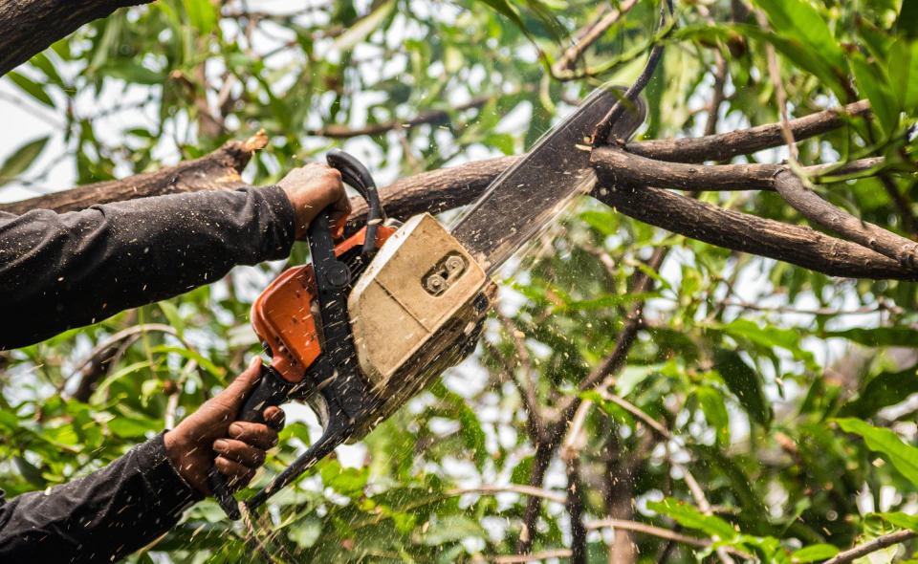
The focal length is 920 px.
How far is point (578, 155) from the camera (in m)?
1.33
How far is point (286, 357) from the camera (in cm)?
122.2
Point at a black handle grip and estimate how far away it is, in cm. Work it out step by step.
Pixel: (251, 414)
Edges: (221, 508), (276, 372)
Size in the image = sqrt((276 - 221)^2 + (508 - 372)^2) = 147 px
Actual size: about 19.9 cm
Depth = focal length * actual size / size in the image = 920 * 19.9 / 147 = 124.5 cm
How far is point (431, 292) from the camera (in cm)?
121.1
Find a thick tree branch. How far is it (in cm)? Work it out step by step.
Pixel: (705, 175)
Edges: (593, 163), (883, 163)
Size in the image = 883 - 593 = 290 px
Actual size: about 37.7 cm
Depth = focal length * actual size / size in the image = 920 * 37.7 / 290 = 119.6 cm
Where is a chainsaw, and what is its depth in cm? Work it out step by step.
Pixel: (404, 292)
Edges: (209, 476), (622, 90)
Size in the image = sqrt((622 - 209)^2 + (476 - 90)^2) = 565 px
Actual size: about 74.7 cm
Depth = focal length * actual size / size in the image = 920 * 74.7 / 565 = 121.6 cm
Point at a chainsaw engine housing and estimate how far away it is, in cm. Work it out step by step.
Pixel: (415, 313)
Edges: (360, 437), (446, 230)
Size in the image = sqrt((446 - 360)^2 + (437 - 230)^2) = 224 px
Actual size: about 29.1 cm
Depth = focal length * actual size / size in the image = 920 * 29.1 / 224 = 119.5 cm
